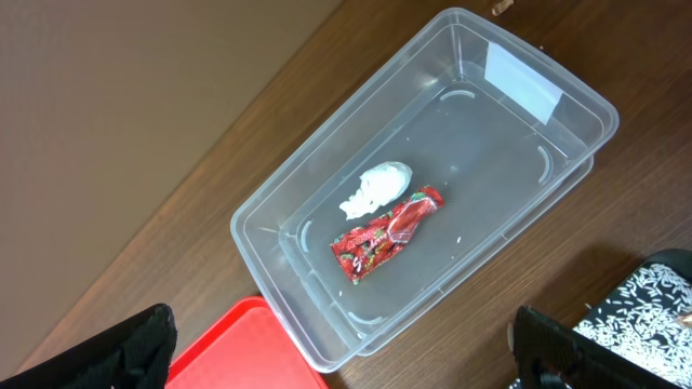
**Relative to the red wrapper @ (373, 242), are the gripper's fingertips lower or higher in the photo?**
lower

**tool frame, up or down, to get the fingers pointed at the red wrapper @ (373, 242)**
down

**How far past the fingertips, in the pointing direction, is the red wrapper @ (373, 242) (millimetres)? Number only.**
264

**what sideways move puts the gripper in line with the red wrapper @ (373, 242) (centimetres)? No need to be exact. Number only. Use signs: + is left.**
-3

